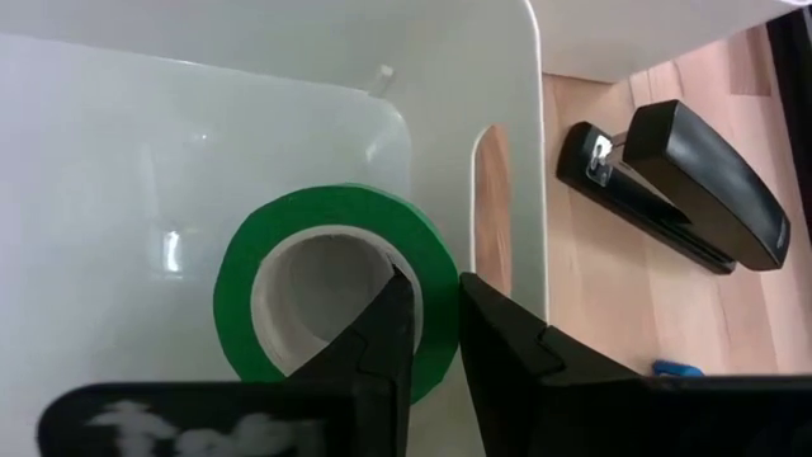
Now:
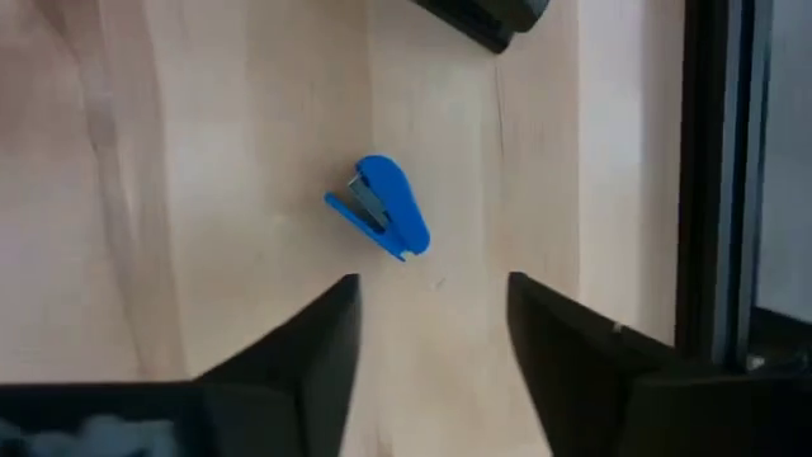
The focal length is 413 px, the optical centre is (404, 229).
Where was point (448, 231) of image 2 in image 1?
hidden
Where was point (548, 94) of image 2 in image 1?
[747, 296]
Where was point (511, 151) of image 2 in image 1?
[733, 339]
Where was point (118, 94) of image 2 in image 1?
hidden
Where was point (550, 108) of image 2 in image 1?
[749, 305]
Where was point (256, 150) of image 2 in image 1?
hidden
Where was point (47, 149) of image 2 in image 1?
hidden
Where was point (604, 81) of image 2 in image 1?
[774, 282]
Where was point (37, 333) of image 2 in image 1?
out of view
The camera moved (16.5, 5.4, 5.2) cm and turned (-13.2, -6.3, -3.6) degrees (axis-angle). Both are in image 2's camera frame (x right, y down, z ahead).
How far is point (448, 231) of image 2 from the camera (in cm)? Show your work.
In image 1: hidden, so can't triangulate
Depth by eye ≈ 16.7 cm
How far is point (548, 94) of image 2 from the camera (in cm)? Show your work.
In image 1: (747, 296)
Lens distortion: small
Corrected for the turn = (747, 296) rotated by (13.2, 6.3, 3.6) degrees = (822, 227)
Shift in x = 822 - 548 = 274 px
Pixels from centre = 822 - 404 = 418 px
Depth = (focal length · move right - pixels from centre · move ahead) / shift = (413 · 16.5 - 418 · 5.2) / 274 = (6814.5 - 2173.6) / 274 = 4640.9 / 274 = 16.9 cm
